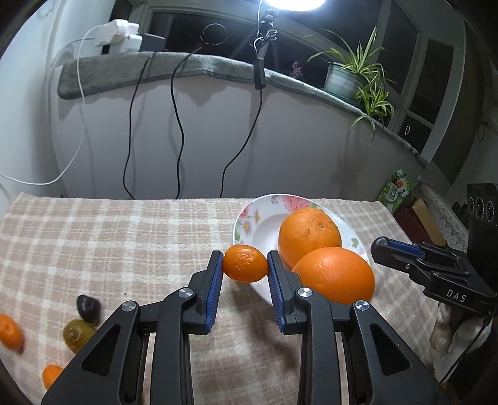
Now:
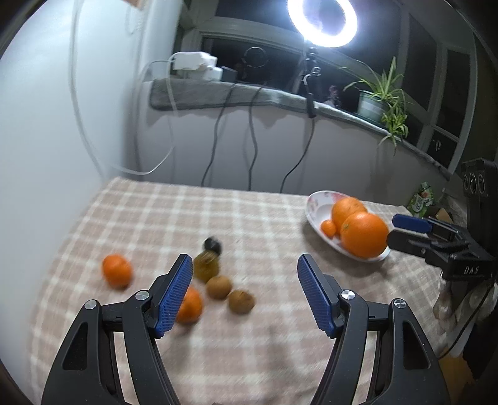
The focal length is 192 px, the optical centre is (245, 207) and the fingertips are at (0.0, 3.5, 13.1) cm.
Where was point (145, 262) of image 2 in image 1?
[31, 320]
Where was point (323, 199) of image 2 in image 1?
[269, 208]
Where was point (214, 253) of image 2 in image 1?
[82, 326]
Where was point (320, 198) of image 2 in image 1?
[264, 208]
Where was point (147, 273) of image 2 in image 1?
[34, 336]
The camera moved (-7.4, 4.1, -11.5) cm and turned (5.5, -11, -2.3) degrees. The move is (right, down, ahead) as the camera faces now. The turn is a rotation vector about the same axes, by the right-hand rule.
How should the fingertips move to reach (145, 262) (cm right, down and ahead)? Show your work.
Same point in image 1: (31, 320)
Lens distortion: too large to triangulate
Estimated depth ≈ 20.4 cm
Right of the camera ≈ -12.2 cm
Down from the camera ≈ 6.7 cm
From the fingertips = (right, down, depth) - fingertips = (-12.2, 6.7, 20.4) - (0.0, 3.5, 13.1) = (-12.2, 3.2, 7.3) cm
Between the fingers? no
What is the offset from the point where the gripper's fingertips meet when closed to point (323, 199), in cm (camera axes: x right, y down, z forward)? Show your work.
Same point in image 1: (269, 208)
Lens distortion: small
With the camera's turn undone = (269, 208) rotated by (-5.5, 11, 2.3) degrees = (308, 229)
Parallax in y = 229 - 199 = 30 px
Pixels from centre = 229 - 207 = 22 px
Depth = (focal length · move down - pixels from centre · move ahead) / parallax = (192 · 4.1 - 22 · (-11.5)) / 30 = (787.2 - (-253)) / 30 = 1040.2 / 30 = 34.7 cm
Right of the camera ≈ 15.0 cm
Down from the camera ≈ -1.5 cm
From the fingertips = (right, down, depth) - fingertips = (15.0, -1.5, 34.7) - (0.0, 3.5, 13.1) = (15.0, -5.0, 21.6) cm
Between the fingers? no
